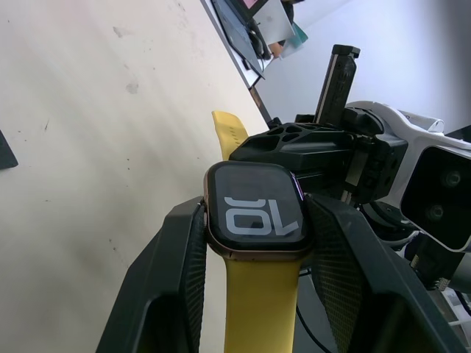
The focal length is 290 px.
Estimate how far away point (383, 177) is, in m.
0.150
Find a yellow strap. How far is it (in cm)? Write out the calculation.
Pixel: (262, 288)
Opposite edges: (227, 306), (295, 306)
Size in pixels = 295 - 227 = 68 px
True size ~ 2.2 cm
Distance from the camera = focal length * true size / size in pixels = 290 * 2.2 / 68 = 9.4 cm
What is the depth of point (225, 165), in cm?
11.0
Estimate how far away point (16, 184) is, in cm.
13.0
